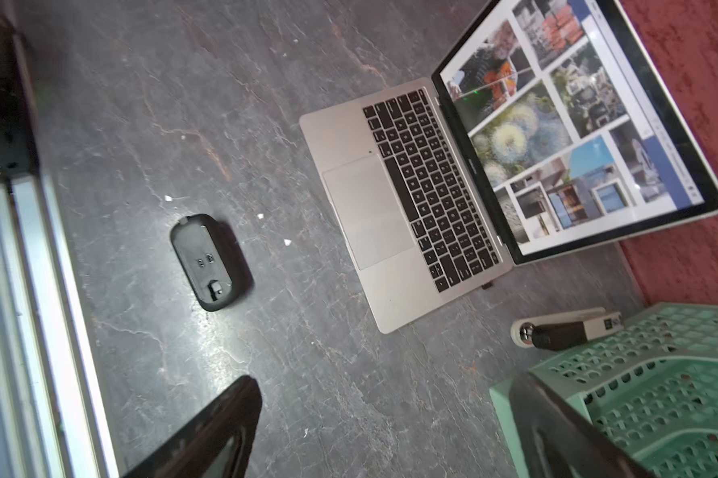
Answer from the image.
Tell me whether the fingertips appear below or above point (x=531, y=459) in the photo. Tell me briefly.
In the photo, the fingertips are above point (x=531, y=459).
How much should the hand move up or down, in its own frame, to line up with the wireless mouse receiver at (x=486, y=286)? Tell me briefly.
Move the gripper 14.5 centimeters down.
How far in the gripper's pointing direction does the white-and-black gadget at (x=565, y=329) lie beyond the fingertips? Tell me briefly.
19.3 centimeters ahead.
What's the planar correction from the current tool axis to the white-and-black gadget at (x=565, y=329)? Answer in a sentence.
It's 22.5 centimeters right and 15.9 centimeters down in the gripper's frame.
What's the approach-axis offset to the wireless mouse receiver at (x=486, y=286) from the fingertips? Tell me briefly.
That'd be 25.5 centimeters.
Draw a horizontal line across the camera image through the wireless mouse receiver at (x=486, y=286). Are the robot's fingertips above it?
No.
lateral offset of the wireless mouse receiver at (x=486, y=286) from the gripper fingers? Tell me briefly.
Around 14.6 centimeters right.
